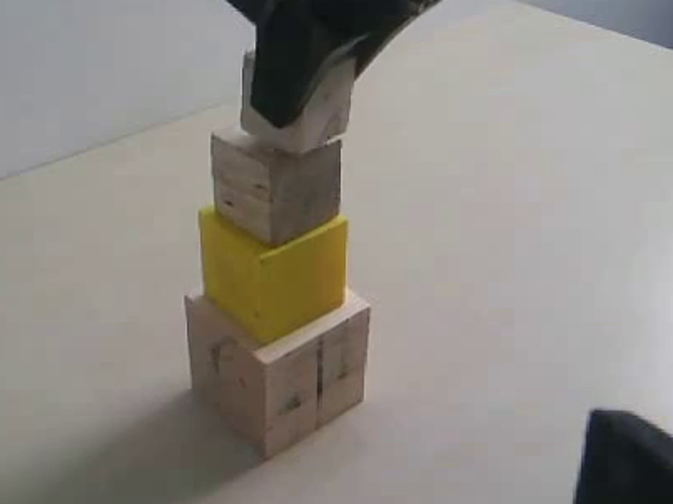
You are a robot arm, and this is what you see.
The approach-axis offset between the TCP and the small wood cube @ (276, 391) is 300 mm.
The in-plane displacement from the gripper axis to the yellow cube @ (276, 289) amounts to 2 mm right and 103 mm down.
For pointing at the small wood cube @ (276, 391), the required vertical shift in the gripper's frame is down.
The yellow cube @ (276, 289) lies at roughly 435 mm from the camera.
